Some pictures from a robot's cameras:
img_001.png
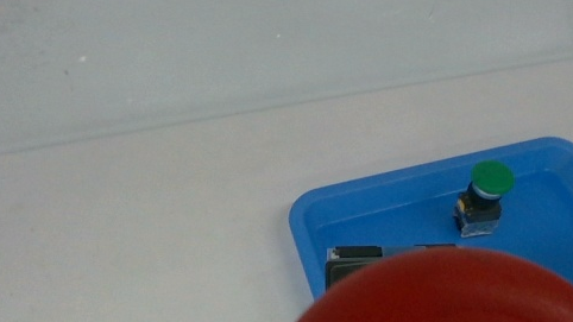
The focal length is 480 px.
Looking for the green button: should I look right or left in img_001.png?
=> Right.
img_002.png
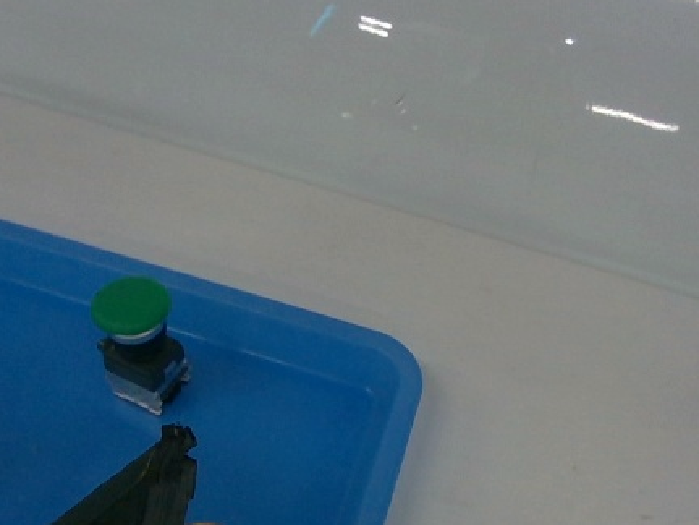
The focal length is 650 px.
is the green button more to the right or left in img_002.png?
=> Left.
